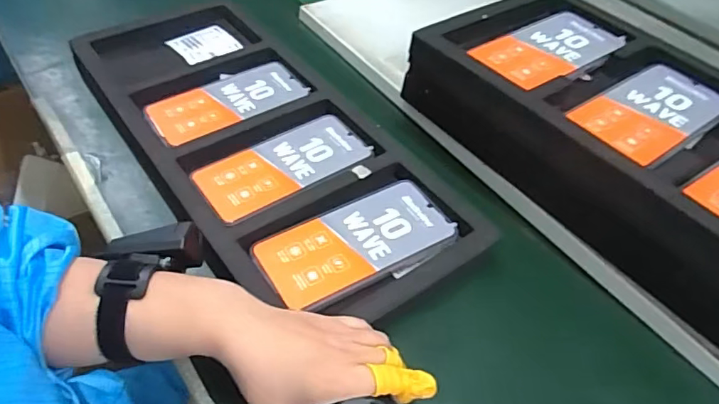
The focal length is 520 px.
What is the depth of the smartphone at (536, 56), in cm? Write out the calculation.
Edges: (467, 53), (625, 39)
Real span parallel to the image plane ≈ 15.5 cm
Span in the image = √((625 − 467)² + (53 − 39)²) = 159 px
Depth = focal length × real span ÷ span in the image = 520 × 15.5 ÷ 159 = 50.7 cm
